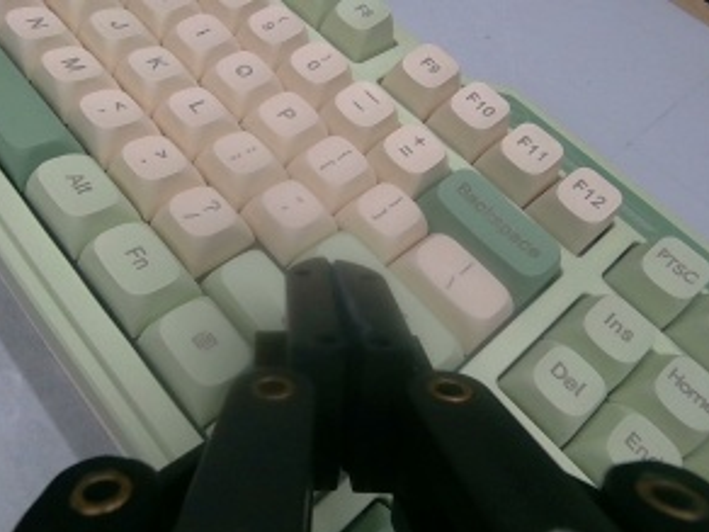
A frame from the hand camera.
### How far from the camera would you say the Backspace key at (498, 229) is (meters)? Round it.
About 0.13 meters.

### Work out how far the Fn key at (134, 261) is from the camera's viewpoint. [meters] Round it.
The depth is 0.11 meters.

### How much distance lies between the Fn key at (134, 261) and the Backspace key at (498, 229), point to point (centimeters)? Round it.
I get 9 centimeters.

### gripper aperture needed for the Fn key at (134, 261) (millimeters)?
Approximately 17 millimeters.

